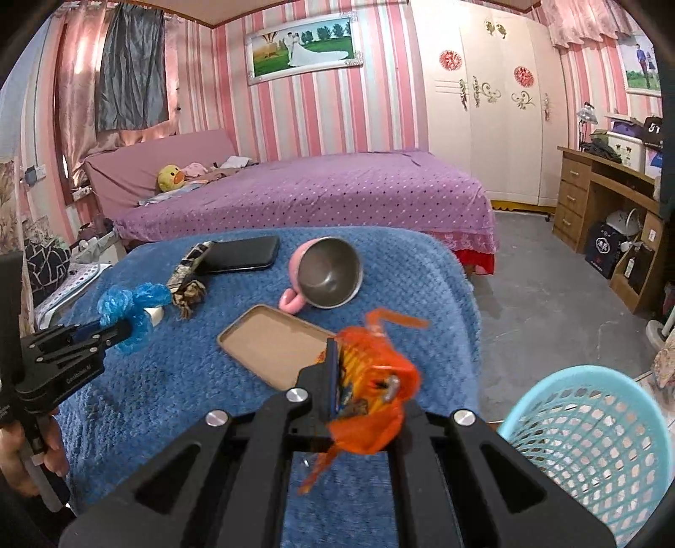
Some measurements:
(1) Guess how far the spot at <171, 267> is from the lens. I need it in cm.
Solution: 42.9 centimeters
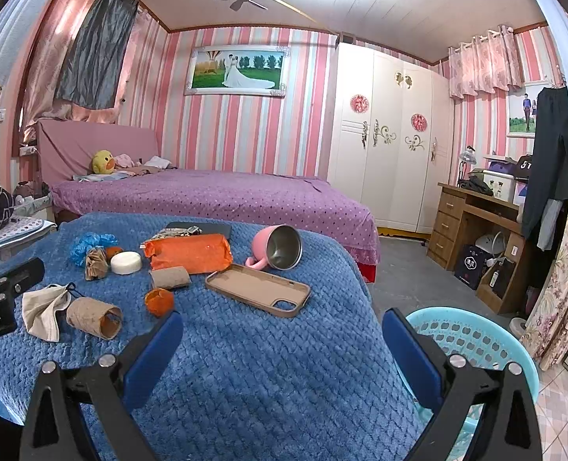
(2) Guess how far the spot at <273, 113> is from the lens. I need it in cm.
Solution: 280.3 centimeters
